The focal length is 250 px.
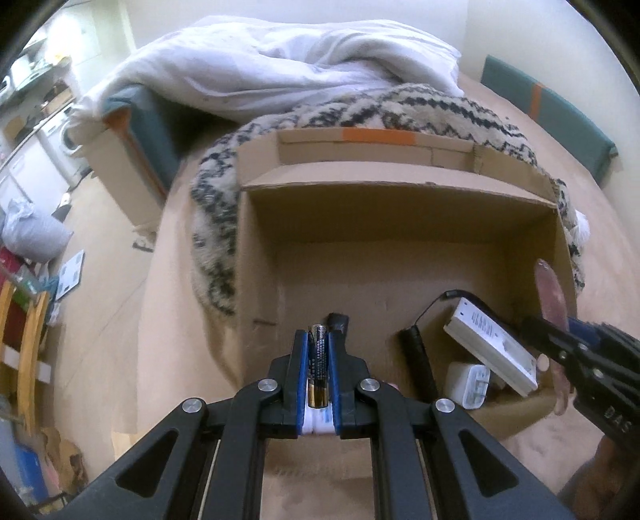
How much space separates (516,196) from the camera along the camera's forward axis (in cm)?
14.7

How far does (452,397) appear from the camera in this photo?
18.6 centimetres

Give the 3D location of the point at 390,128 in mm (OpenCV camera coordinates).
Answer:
(110, -216, 314)

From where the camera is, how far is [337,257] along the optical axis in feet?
0.801

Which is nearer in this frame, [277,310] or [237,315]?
[237,315]

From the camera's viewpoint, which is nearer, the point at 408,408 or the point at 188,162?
the point at 408,408

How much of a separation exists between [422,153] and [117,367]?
1.116 meters

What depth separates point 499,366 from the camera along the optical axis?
0.164m

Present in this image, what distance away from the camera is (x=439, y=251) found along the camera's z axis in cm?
24.3

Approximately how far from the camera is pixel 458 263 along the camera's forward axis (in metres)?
0.240

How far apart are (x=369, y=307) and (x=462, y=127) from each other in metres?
0.339

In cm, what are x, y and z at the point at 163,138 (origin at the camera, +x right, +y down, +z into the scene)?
(-29.0, -25.3, 34.9)

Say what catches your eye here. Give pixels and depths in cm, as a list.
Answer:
- upright battery [319, 360]: 10.2 cm
- cardboard box [256, 256]: 17.1 cm

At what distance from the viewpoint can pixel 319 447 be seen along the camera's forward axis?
0.589ft

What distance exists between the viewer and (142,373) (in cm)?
22.5

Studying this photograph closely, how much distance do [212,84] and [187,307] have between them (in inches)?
14.44

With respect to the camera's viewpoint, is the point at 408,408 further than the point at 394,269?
No

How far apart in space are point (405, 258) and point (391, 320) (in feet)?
0.212
